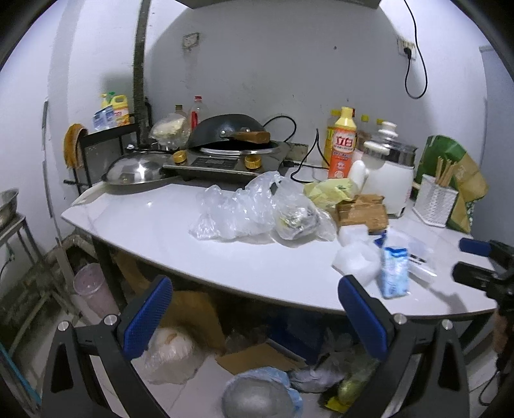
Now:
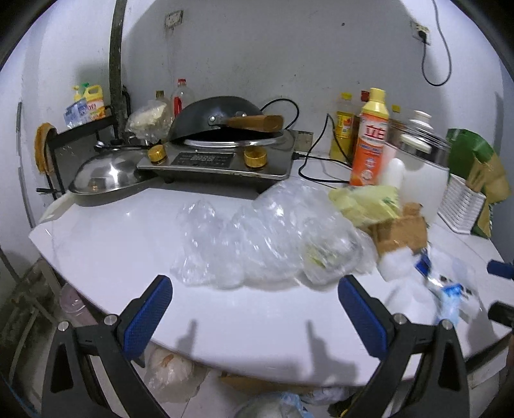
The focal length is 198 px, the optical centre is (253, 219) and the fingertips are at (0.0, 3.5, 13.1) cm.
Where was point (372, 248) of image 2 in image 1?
[331, 222]
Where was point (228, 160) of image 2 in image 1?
[234, 163]
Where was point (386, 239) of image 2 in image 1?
[345, 218]
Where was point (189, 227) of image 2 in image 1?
[204, 201]
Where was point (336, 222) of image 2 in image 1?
[299, 199]
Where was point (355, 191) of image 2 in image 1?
[321, 183]
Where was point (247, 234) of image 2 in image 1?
[240, 206]
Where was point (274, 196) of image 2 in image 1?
[258, 181]
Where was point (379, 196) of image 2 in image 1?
[335, 185]
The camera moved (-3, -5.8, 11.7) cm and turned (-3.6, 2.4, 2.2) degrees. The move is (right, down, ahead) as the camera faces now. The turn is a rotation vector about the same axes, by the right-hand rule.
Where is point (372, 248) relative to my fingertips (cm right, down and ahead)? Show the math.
Match in image 1: (331, 222)
Lens distortion: too large to triangulate
Depth ≈ 22.0 cm
Right of the camera ≈ 15.4 cm
Down from the camera ≈ 3.8 cm
Offset = (right, down, depth) − fingertips = (15.4, 3.8, 22.0) − (0.0, 3.5, 13.1) = (15.4, 0.3, 8.9) cm
Would closing now pinch that exact spot? no
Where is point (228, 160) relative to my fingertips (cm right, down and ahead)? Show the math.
Match in image 1: (234, 163)
Lens distortion: small
Corrected for the turn = (234, 163) rotated by (3.6, -2.4, -2.2) degrees = (223, 150)
Parallax in y = 150 − 160 = -10 px
Pixels from centre = 150 − 219 = -69 px
Depth = (focal length × move down − pixels from centre × move ahead) ÷ parallax = (198 × (-5.8) − (-69) × 11.7) ÷ (-10) = (-1148.4 − (-807.3)) ÷ (-10) = -341.1 ÷ (-10) = 34.1 cm
Right of the camera ≈ -4.5 cm
Down from the camera ≈ -10.6 cm
Offset = (right, down, depth) − fingertips = (-4.5, -10.6, 34.1) − (0.0, 3.5, 13.1) = (-4.5, -14.1, 21.0) cm
Would closing now pinch that exact spot? no
